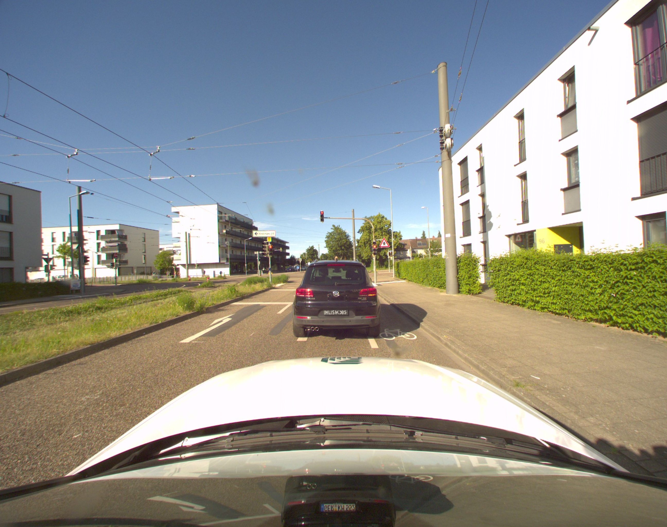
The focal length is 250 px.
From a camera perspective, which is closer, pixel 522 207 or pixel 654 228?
pixel 654 228

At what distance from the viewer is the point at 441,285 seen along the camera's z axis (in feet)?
41.9

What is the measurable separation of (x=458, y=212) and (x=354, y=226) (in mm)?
34707

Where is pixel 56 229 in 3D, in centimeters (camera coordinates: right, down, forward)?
(-6741, -760, 5981)

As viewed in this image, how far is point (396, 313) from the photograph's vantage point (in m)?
7.83

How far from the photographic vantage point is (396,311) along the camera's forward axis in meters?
8.30

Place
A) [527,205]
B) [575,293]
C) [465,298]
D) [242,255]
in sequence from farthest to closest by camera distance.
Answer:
[242,255] > [527,205] > [465,298] > [575,293]

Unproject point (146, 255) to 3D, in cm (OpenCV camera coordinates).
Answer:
(-5132, -162, 6684)

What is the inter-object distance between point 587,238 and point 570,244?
5.79 feet

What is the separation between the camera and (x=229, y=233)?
5871cm

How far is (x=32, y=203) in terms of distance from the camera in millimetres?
21520

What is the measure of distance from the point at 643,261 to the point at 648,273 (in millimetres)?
215

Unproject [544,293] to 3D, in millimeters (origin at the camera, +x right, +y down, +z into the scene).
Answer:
(5381, 817, 6499)

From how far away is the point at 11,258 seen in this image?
20084 millimetres

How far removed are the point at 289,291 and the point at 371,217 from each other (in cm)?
5146

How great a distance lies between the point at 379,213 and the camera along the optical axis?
51.1 meters

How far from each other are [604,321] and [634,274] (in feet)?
3.81

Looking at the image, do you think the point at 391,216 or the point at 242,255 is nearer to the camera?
the point at 391,216

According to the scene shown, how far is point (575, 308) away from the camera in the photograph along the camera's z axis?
5683 millimetres

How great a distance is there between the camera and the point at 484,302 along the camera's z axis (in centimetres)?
815

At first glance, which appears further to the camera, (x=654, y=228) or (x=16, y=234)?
(x=16, y=234)

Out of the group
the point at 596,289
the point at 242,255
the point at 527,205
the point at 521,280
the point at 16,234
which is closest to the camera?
the point at 596,289

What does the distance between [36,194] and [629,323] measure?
1451 inches
